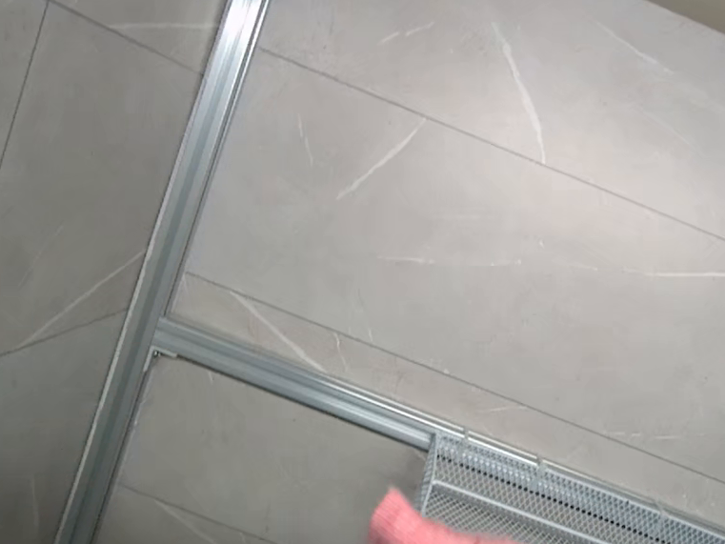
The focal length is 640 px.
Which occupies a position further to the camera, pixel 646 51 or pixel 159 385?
pixel 159 385

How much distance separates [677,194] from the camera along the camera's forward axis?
68.4cm

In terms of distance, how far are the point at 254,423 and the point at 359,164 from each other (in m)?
0.308

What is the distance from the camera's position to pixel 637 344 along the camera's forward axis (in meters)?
0.707

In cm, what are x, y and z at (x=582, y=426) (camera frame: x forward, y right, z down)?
(72.6, 26.3, 17.0)

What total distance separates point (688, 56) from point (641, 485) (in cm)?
46.9

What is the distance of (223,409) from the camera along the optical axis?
78.1 cm

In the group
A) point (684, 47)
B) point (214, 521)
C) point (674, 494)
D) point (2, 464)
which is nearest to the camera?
point (2, 464)

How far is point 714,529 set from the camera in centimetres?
71.5

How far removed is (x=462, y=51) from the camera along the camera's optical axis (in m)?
0.700

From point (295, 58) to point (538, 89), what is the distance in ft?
0.894

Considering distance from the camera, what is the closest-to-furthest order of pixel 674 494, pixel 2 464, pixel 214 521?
pixel 2 464 → pixel 674 494 → pixel 214 521

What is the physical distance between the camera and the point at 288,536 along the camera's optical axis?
2.584 ft

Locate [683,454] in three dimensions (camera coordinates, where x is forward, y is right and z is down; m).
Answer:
(0.714, 0.385, 0.204)

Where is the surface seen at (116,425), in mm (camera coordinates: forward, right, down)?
(775, -268, 161)

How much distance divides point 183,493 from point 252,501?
3.22 inches

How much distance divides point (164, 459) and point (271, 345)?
0.594ft

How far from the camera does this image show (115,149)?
60.6 cm

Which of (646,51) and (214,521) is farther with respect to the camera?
(214,521)

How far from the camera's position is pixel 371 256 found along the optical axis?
2.424 feet

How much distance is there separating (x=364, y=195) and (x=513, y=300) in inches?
8.06

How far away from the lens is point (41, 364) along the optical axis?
2.030ft

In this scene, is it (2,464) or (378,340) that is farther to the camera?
(378,340)
